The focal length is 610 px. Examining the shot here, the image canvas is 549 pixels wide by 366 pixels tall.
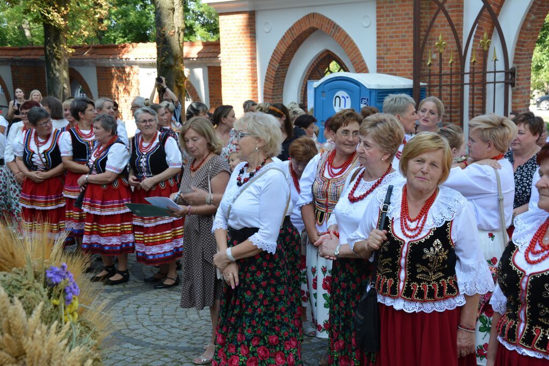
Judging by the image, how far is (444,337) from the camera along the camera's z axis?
316 cm

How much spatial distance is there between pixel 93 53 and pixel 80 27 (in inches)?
49.1

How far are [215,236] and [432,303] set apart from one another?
1548mm

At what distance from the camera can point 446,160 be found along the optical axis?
3178 mm

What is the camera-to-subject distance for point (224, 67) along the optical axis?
47.2 ft

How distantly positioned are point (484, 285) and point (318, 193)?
161cm

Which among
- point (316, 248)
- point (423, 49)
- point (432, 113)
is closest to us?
point (316, 248)

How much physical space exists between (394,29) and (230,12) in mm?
4157

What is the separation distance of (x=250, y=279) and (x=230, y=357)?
0.53 m

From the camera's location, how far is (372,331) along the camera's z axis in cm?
331

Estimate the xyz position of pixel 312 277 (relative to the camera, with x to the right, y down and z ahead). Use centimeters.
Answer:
(29, 71, 461)

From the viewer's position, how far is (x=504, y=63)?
10664 mm

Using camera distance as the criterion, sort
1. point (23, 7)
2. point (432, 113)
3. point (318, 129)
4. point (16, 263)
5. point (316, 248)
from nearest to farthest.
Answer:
point (16, 263) < point (316, 248) < point (432, 113) < point (318, 129) < point (23, 7)

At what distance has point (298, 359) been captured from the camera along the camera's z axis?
4074mm

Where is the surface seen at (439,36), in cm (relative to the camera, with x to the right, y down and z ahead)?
(291, -258, 1078)

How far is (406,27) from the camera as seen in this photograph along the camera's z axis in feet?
36.7

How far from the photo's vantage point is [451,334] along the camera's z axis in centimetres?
317

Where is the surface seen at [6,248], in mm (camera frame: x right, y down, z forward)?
(-1026, 253, 2342)

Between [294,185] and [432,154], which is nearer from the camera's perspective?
[432,154]

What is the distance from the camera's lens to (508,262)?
9.02 ft

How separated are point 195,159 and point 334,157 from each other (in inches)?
46.3

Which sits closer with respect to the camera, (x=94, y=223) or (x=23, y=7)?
(x=94, y=223)

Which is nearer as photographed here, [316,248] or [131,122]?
[316,248]
